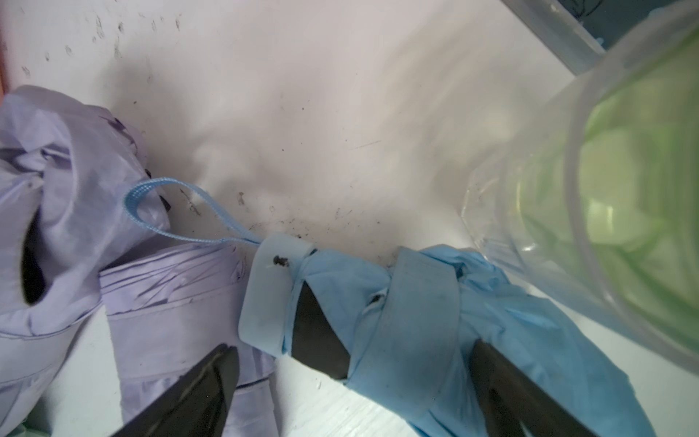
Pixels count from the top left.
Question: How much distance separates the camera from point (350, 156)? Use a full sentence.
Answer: The depth of point (350, 156) is 0.147 m.

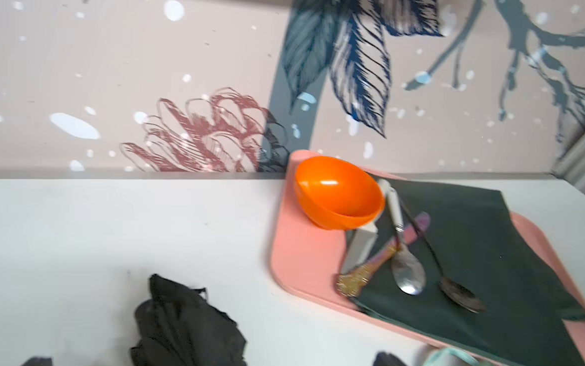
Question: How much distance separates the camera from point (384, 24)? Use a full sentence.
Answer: The depth of point (384, 24) is 0.517 m.

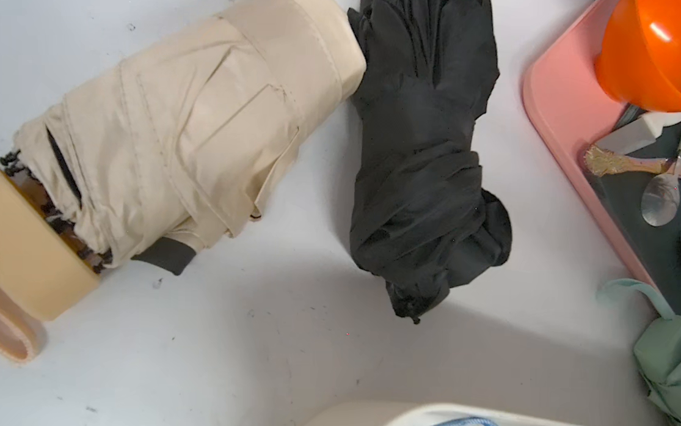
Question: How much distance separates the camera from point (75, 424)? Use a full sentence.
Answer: The depth of point (75, 424) is 0.158 m.

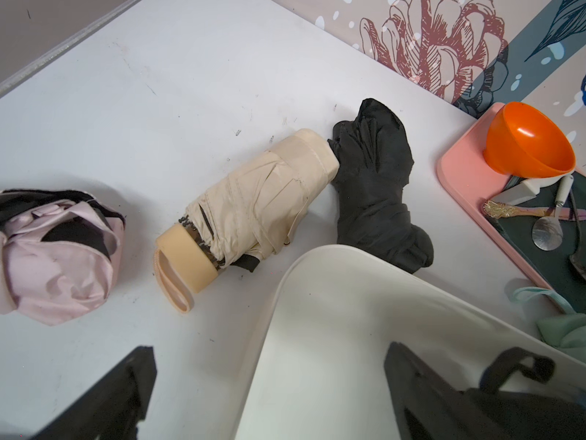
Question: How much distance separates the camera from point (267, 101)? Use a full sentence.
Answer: The depth of point (267, 101) is 0.312 m.

